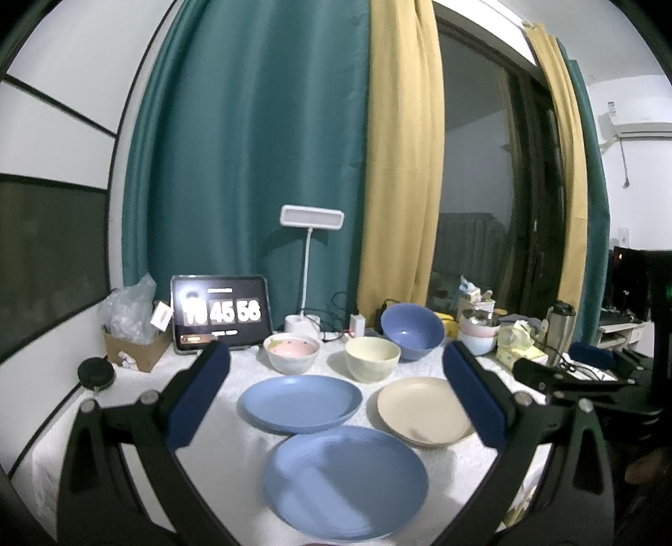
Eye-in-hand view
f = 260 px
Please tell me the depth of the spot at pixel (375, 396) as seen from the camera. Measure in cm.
44.6 cm.
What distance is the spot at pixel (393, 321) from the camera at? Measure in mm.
638 mm.
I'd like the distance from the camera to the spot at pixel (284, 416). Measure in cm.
36.4 cm.
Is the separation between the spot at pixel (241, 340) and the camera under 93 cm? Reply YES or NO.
YES.
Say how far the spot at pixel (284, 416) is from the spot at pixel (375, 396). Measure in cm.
17.7 cm.
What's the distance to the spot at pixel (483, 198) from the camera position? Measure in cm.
122.5 cm.
